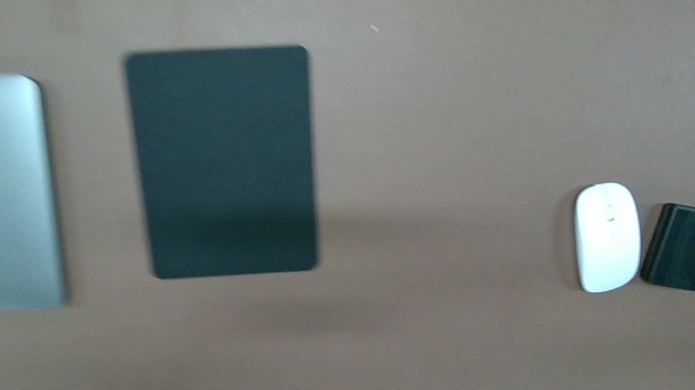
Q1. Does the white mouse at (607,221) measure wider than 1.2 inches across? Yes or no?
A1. Yes.

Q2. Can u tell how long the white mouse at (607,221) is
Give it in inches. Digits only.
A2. 4.3

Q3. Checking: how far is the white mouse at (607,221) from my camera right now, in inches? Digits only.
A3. 18.7

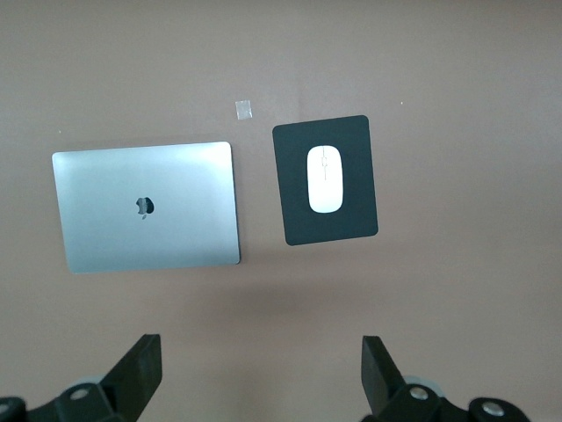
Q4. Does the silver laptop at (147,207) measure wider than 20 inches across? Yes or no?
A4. No.

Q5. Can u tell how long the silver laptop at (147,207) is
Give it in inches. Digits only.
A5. 12.0

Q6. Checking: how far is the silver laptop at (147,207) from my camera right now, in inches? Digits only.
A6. 23.0

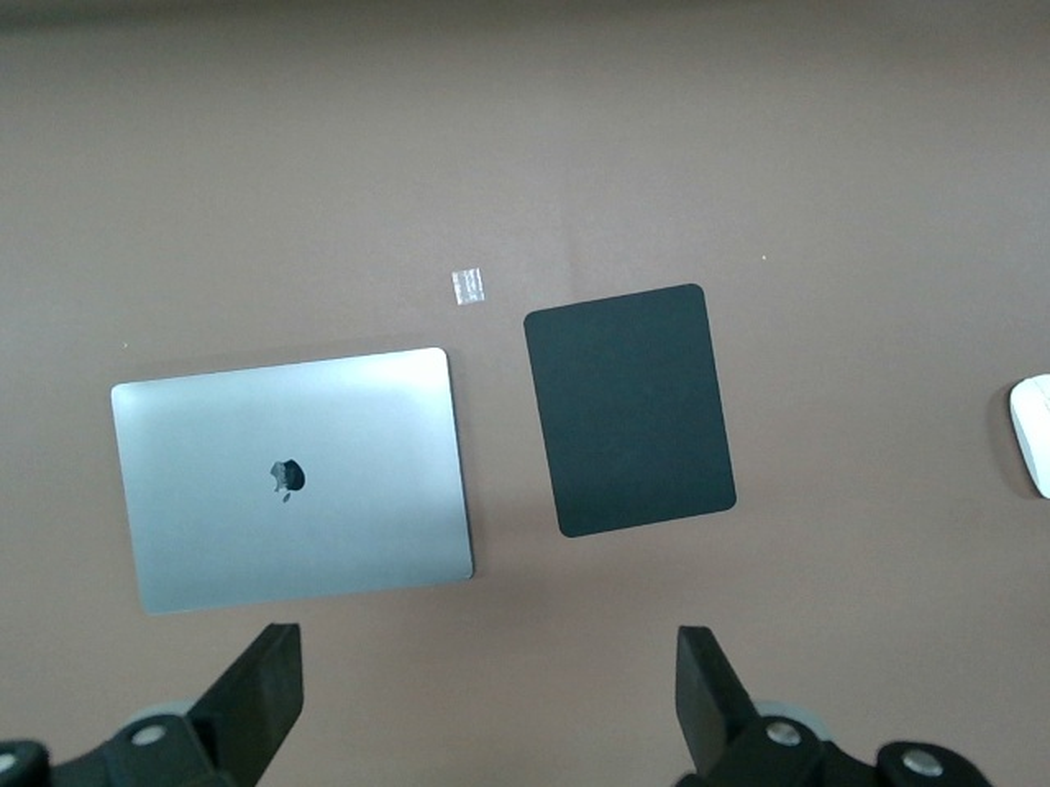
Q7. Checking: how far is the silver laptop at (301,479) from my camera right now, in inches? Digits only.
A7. 22.4

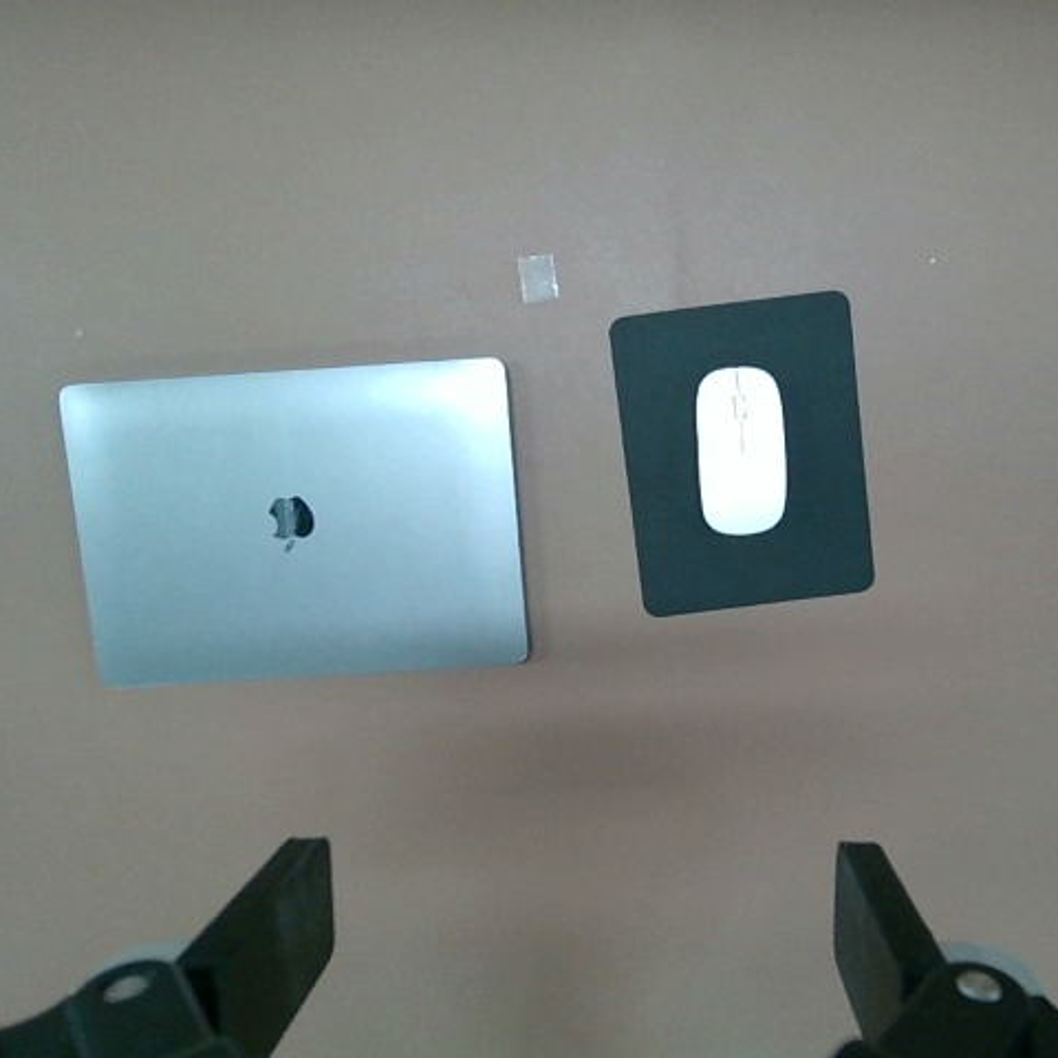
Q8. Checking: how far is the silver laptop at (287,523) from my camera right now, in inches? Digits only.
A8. 23.1

